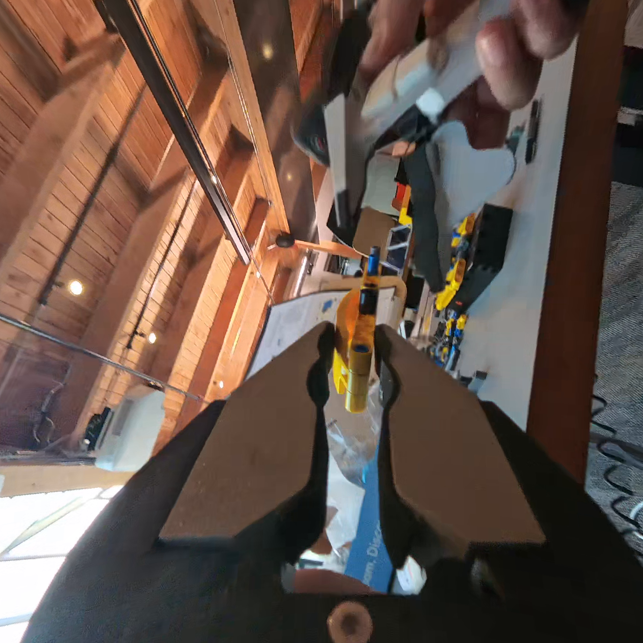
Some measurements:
Depth-wise, of the point at x=148, y=82 and the point at x=533, y=517, the nearer is the point at x=533, y=517.
Depth-wise, of the point at x=635, y=199 and the point at x=399, y=535, the nearer is the point at x=399, y=535.
Depth-wise, of the point at x=498, y=444 and the point at x=19, y=204, the nearer is the point at x=498, y=444.
